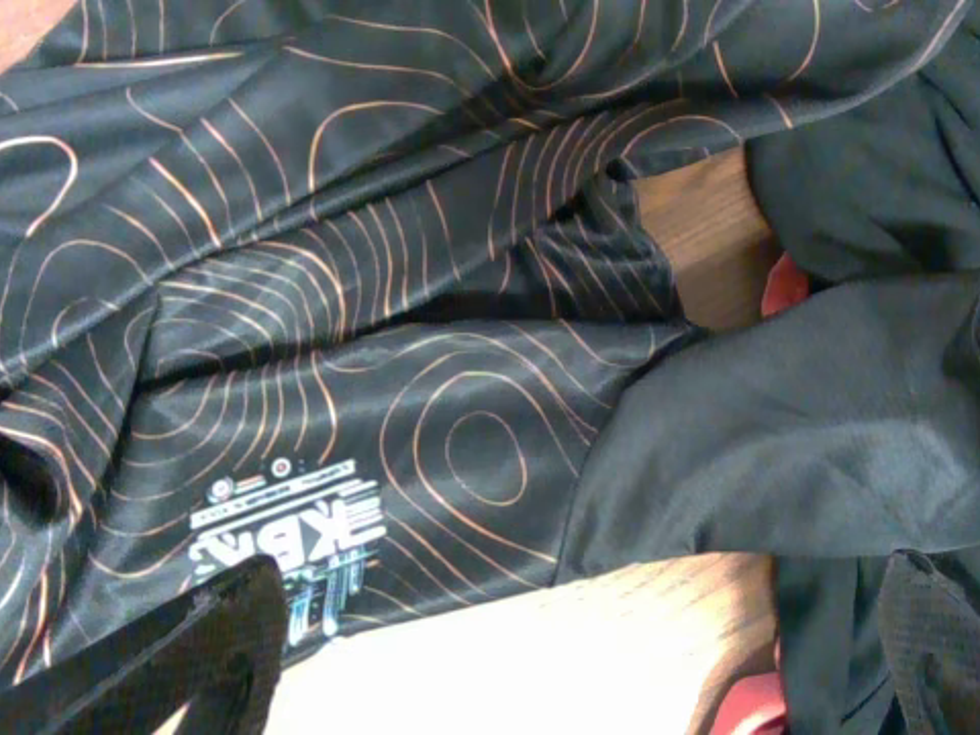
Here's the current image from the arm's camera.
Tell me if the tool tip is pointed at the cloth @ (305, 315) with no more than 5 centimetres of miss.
No
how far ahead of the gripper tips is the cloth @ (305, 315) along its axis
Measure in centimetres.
Around 17 centimetres to go.
